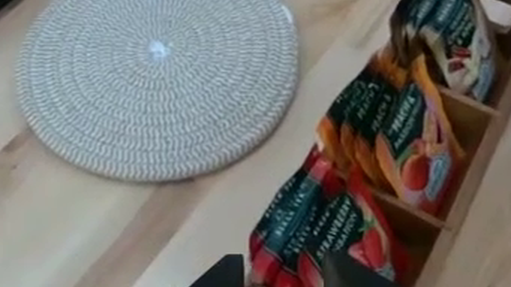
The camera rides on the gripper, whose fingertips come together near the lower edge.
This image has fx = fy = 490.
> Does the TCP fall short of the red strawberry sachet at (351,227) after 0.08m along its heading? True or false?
True
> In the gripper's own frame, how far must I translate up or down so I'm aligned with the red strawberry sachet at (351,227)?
Down 0.038m
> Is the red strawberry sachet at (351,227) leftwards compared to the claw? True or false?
False
